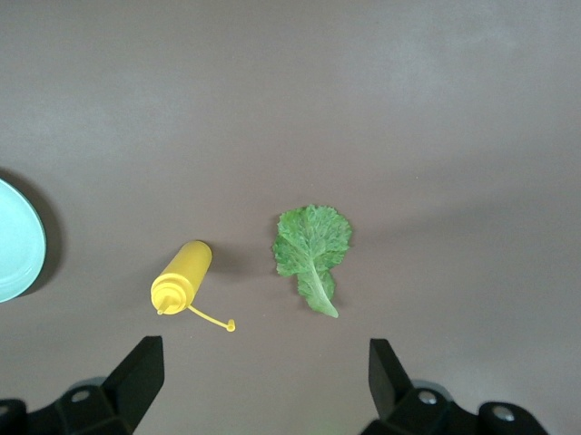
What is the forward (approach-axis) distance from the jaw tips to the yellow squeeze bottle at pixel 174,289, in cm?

Approximately 21 centimetres

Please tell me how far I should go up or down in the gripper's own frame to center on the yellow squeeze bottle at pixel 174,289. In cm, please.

Down by 4 centimetres

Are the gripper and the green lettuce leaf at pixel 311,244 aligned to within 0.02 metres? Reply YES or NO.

NO

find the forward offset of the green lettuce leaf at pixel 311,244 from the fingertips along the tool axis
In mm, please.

Approximately 350 millimetres

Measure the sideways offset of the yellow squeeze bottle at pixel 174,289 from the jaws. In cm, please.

Left by 11 centimetres

